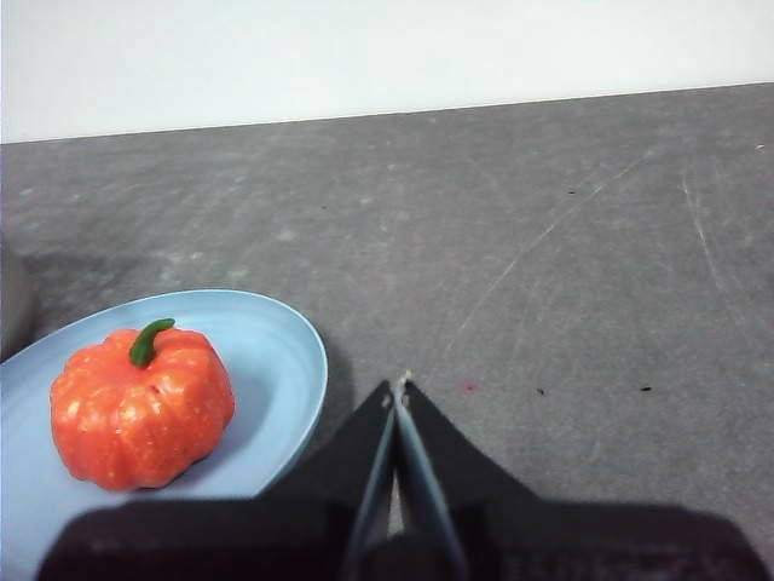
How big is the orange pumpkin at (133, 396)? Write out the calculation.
Real size: about 7.5 cm
Edge pixels: (105, 340), (175, 476)
Size in the image = sqrt((175 - 105)^2 + (476 - 340)^2) = 153 px
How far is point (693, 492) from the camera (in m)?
0.234
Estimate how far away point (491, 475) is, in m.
0.086
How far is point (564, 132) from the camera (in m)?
0.610
